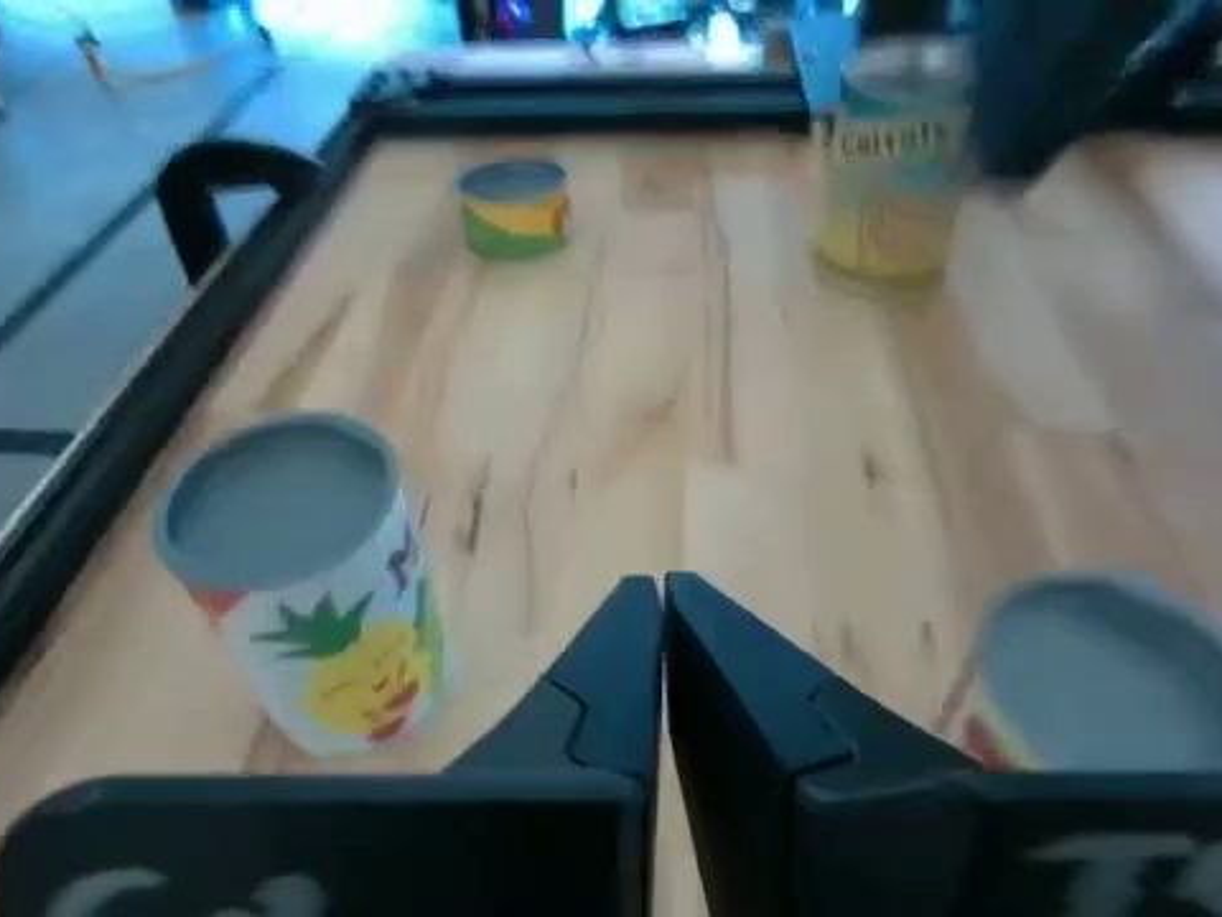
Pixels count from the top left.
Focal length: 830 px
> How much is the width of the pineapple can at x=283, y=533?
(A) 1.6 inches
(B) 2.2 inches
(B) 2.2 inches
> How long is the pineapple can at x=283, y=533, measured along its longest visible side?
(A) 4.0 inches
(B) 18.9 inches
(C) 41.0 inches
(D) 8.7 inches
(A) 4.0 inches
